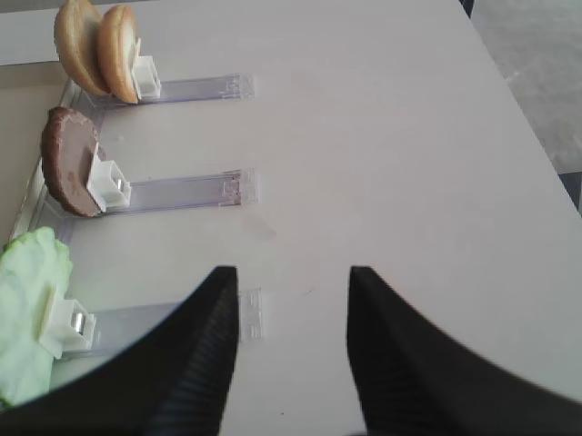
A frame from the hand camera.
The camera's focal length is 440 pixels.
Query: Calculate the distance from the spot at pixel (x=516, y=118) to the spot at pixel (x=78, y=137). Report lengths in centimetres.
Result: 38.8 cm
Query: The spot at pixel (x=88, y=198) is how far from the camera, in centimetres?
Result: 32.9 cm
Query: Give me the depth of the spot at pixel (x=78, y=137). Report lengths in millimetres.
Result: 327 mm
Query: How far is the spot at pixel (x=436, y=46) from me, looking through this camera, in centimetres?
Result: 50.3 cm
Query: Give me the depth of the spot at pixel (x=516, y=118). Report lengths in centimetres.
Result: 43.1 cm
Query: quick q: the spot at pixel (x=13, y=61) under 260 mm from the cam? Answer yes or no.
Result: no
